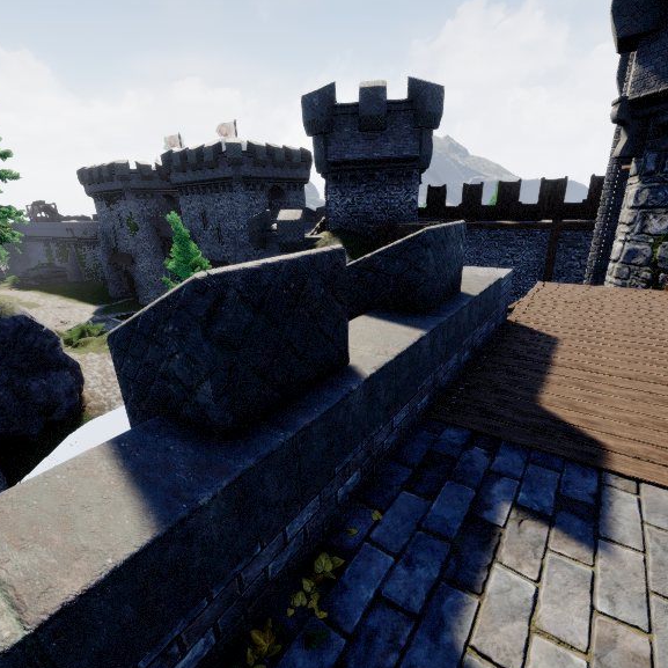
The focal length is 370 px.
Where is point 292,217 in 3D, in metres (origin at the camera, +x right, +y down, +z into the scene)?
(-2.33, -6.53, 21.01)

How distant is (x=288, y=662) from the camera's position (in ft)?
6.44

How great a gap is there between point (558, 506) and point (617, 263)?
10748 mm

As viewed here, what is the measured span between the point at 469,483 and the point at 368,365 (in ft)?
4.54

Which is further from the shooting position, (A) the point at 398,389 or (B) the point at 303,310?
(A) the point at 398,389

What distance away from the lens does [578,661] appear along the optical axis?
191 centimetres

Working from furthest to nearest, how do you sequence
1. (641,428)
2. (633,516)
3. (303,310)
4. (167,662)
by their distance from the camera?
1. (641,428)
2. (633,516)
3. (303,310)
4. (167,662)

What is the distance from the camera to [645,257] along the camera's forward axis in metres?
10.0

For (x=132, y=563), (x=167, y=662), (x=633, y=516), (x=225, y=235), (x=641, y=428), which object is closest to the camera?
(x=132, y=563)

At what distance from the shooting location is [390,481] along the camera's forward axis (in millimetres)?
3279

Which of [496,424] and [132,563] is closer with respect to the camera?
[132,563]

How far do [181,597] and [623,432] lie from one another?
4.21m

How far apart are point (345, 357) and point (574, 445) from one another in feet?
8.14

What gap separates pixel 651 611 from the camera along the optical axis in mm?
2158

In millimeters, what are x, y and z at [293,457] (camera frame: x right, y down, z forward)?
(-248, 761, 2248)

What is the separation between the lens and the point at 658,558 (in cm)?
245

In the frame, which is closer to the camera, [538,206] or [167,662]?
[167,662]

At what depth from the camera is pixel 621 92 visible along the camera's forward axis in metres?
14.5

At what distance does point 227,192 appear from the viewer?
36351 mm

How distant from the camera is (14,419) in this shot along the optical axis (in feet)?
55.9

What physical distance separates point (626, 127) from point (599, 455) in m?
10.6

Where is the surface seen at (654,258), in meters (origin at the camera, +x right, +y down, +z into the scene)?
(8.40, -1.96, 9.77)

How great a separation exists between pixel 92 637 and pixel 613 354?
667 centimetres
